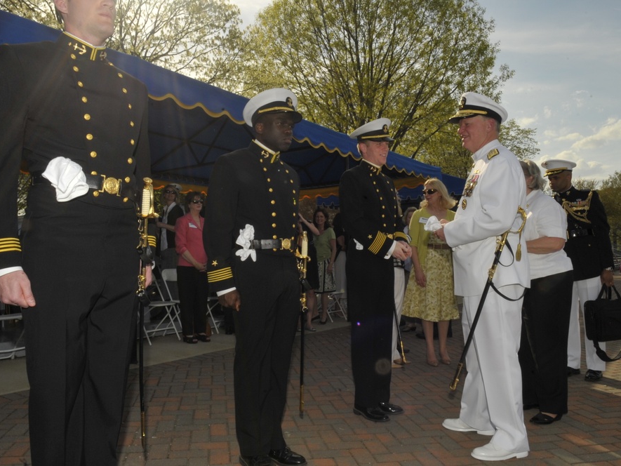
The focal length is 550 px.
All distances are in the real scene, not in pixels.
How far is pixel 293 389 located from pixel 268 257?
2625 millimetres

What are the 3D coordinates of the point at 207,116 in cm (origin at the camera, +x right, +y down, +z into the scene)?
(-159, -178, 851)

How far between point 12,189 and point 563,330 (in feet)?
14.3

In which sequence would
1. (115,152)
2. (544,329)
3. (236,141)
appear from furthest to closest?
1. (236,141)
2. (544,329)
3. (115,152)

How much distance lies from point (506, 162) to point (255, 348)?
211cm

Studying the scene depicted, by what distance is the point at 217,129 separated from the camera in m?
9.36

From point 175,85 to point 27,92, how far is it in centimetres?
380

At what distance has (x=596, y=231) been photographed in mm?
6173

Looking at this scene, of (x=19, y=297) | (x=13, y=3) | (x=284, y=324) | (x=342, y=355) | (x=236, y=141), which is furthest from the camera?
(x=13, y=3)

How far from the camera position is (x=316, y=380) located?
19.6 feet

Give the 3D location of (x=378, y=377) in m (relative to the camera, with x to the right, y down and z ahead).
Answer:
(0.56, 1.18, 4.54)

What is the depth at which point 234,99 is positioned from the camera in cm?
671

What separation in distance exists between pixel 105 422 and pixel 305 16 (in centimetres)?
2238

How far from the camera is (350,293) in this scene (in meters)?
4.65

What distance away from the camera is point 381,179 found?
15.7 ft

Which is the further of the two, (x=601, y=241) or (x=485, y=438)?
(x=601, y=241)

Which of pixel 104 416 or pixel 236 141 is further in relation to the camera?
pixel 236 141

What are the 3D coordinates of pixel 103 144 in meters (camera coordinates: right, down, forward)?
(-0.89, -0.38, 2.38)

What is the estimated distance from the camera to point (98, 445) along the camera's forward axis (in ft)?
7.80

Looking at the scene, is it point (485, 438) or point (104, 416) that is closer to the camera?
point (104, 416)

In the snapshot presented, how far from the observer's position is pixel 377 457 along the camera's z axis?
376 centimetres

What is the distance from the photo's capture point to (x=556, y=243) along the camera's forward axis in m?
4.76

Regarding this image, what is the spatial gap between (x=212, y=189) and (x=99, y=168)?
115 centimetres
